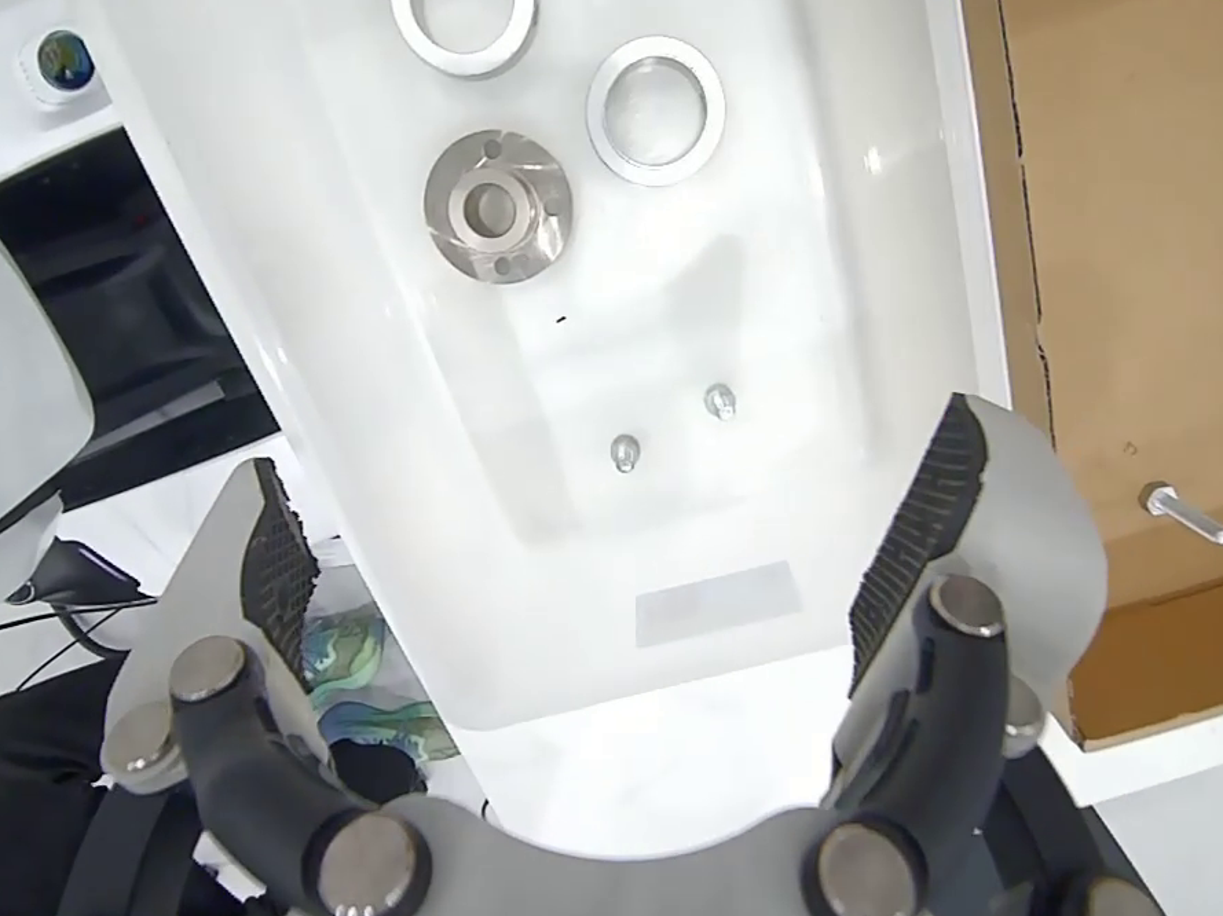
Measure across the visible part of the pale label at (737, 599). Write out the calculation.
True size ≈ 6.0 cm
Opposite edges: (635, 624), (795, 586)
Apparent size = sqrt((795 - 635)^2 + (624 - 586)^2) = 164 px
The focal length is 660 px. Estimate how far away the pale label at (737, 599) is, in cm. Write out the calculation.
Depth = focal length * true size / apparent size = 660 * 6.0 / 164 = 24.1 cm
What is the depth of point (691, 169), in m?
0.237
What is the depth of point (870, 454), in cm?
28.9
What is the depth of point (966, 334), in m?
0.179
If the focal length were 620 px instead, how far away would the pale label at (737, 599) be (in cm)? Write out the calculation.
Depth = focal length * true size / apparent size = 620 * 6.0 / 164 = 22.7 cm
